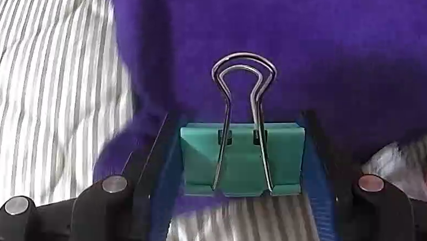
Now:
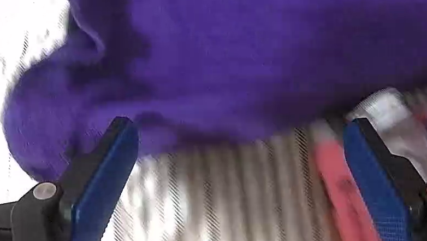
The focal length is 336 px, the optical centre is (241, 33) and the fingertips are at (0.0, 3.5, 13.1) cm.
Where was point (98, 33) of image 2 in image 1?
[160, 107]
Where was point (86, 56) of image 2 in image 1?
[151, 128]
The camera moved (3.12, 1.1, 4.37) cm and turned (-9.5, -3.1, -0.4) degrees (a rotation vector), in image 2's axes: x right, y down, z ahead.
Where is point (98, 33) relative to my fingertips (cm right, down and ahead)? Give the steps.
Match in image 1: (160, 107)
Lens distortion: too large to triangulate
Estimated depth ≈ 15.1 cm
Right of the camera ≈ -6.9 cm
Down from the camera ≈ 0.0 cm
Offset = (right, down, depth) - fingertips = (-6.9, 0.0, 15.1) - (0.0, 3.5, 13.1) = (-6.9, -3.5, 2.0) cm
If I closed now, would that point be between the fingertips? no
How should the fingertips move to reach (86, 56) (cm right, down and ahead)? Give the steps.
Match in image 1: (151, 128)
Lens distortion: too large to triangulate
Estimated depth ≈ 14.0 cm
Right of the camera ≈ -7.0 cm
Down from the camera ≈ 1.0 cm
Offset = (right, down, depth) - fingertips = (-7.0, 1.0, 14.0) - (0.0, 3.5, 13.1) = (-7.0, -2.5, 0.9) cm
If I closed now, would that point be between the fingertips? no
